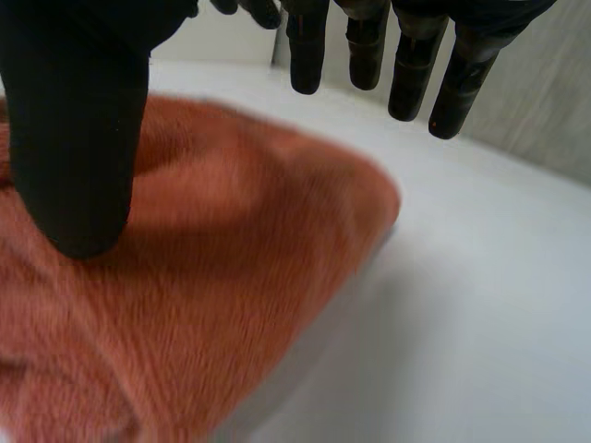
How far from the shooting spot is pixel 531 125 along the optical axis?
0.547 meters

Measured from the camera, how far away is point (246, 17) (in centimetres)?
77.2

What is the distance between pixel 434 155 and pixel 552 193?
151 millimetres

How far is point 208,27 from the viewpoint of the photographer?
0.724 meters

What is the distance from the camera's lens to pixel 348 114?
0.593 metres

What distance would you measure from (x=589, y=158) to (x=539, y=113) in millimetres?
92

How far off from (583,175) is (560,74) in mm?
148

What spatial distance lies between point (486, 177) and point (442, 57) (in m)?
0.276

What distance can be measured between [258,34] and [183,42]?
19.0cm

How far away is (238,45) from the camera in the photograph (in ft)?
2.597

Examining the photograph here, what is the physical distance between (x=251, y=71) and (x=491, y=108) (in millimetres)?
466

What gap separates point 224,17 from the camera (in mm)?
738

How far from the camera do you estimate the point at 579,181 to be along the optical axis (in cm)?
52.1

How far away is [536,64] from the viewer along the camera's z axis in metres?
0.526

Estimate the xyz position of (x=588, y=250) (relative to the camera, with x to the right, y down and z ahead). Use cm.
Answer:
(26.2, 2.8, 31.9)

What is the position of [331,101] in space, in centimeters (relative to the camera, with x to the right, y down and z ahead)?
(7.1, -20.9, 65.3)

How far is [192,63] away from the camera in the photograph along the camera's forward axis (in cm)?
72.3

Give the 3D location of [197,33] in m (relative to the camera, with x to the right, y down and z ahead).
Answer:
(-0.188, -0.365, 0.714)
